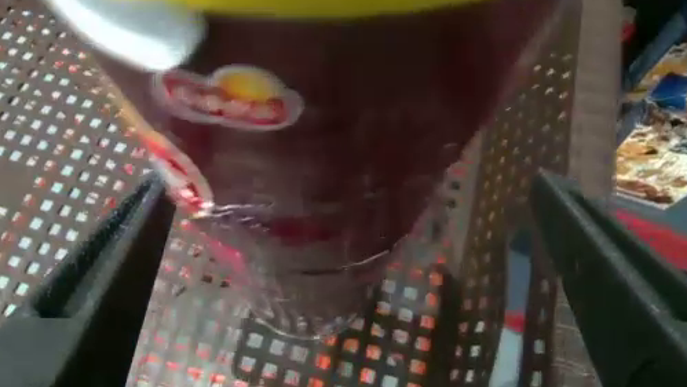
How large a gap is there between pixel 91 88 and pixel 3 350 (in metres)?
0.243

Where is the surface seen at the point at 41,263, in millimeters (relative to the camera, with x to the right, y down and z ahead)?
(-167, 39, 240)

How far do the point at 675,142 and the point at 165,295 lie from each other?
52.5 cm

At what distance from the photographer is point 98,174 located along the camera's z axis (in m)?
0.257

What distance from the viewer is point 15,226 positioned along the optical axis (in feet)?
0.813

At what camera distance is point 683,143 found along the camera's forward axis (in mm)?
495

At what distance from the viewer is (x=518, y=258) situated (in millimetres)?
200

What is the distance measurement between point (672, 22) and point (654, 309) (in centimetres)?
60.0

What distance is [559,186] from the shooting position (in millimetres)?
121

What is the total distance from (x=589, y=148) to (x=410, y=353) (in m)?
0.128

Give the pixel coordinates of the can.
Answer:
[333,134]

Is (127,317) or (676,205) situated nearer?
(127,317)

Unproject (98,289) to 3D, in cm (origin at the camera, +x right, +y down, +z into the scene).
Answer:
(-4.7, 1.8, 8.3)

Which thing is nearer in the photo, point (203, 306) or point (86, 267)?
point (86, 267)

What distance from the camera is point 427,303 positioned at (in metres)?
0.242

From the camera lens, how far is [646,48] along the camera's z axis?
1.903ft

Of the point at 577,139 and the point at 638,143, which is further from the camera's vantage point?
the point at 638,143

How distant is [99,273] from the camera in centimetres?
8.6
